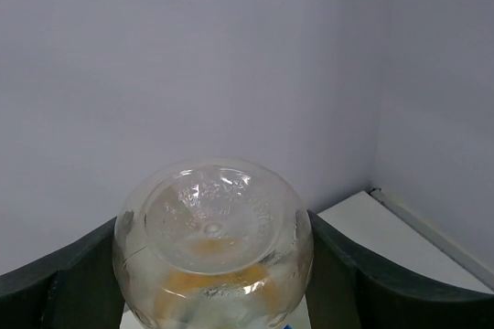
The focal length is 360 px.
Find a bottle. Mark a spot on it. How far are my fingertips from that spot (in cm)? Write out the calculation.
Where the fingertips would meet: pixel (216, 219), depth ≈ 14.9 cm
Bottle: pixel (212, 252), depth ≈ 11.1 cm
Forward = object depth − fingertip depth = 11.1 − 14.9 = -3.8 cm
Right of the fingertips ≈ 0.0 cm
Down from the fingertips ≈ 0.5 cm
Straight-line distance = √(forward² + right² + down²) = √((-3.8)² + 0.0² + 0.5²) = 3.8 cm
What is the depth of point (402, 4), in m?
0.544
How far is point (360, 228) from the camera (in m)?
0.692
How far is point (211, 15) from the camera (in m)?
0.450
